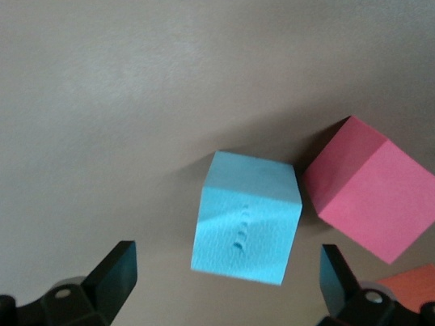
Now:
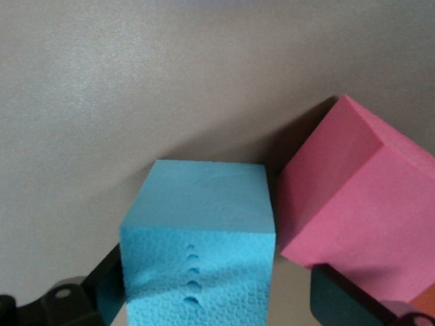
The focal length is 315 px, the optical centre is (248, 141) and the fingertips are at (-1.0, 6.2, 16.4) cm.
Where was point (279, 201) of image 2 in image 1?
[304, 188]
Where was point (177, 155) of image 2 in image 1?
[231, 150]
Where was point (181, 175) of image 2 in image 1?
[236, 163]
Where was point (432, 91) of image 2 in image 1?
[418, 121]
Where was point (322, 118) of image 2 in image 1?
[337, 130]
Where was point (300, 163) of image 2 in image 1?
[322, 160]
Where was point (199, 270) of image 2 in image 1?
[247, 224]
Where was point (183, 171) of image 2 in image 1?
[237, 160]
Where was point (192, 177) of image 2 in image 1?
[243, 165]
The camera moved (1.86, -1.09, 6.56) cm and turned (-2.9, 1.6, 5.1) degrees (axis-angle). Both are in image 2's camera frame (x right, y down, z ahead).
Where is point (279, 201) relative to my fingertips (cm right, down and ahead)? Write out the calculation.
In image 1: (304, 188)
Lens distortion: small
Without the rotation = (304, 188) rotated by (2.9, -1.6, -5.1) degrees = (298, 167)
Shift in y = 167 - 201 = -34 px
Pixels from centre = 167 - 141 = 26 px
Depth = (focal length × move down - pixels from centre × move ahead) / shift = (315 × (-1.09) - 26 × 6.56) / (-34) = (-343.35 - 170.56) / (-34) = -513.91 / (-34) = 15.1 cm
Right of the camera = (x - centre x) × depth / focal length = (279 - 248) × 15.1 / 315 = 1.5 cm
Down from the camera = (y - centre y) × depth / focal length = (201 - 141) × 15.1 / 315 = 2.9 cm
From the fingertips = (right, down, depth) - fingertips = (1.5, 2.9, 15.1) - (-1.0, 6.2, 16.4) = (2.5, -3.3, -1.3) cm
Is that point where the fingertips would close? no
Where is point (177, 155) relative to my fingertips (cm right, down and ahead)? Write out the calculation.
In image 1: (231, 150)
Lens distortion: small
Without the rotation = (231, 150) rotated by (2.9, -1.6, -5.1) degrees = (222, 136)
Shift in x = 222 - 177 = 45 px
Pixels from centre = 222 - 248 = -26 px
Depth = (focal length × move right - pixels from centre × move ahead) / shift = (315 × 1.86 - (-26) × 6.56) / 45 = (585.9 - (-170.56)) / 45 = 756.46 / 45 = 16.8 cm
Right of the camera = (x - centre x) × depth / focal length = (177 - 248) × 16.8 / 315 = -3.8 cm
Down from the camera = (y - centre y) × depth / focal length = (155 - 141) × 16.8 / 315 = 0.7 cm
From the fingertips = (right, down, depth) - fingertips = (-3.8, 0.7, 16.8) - (-1.0, 6.2, 16.4) = (-2.8, -5.5, 0.4) cm
Is that point where the fingertips would close? no
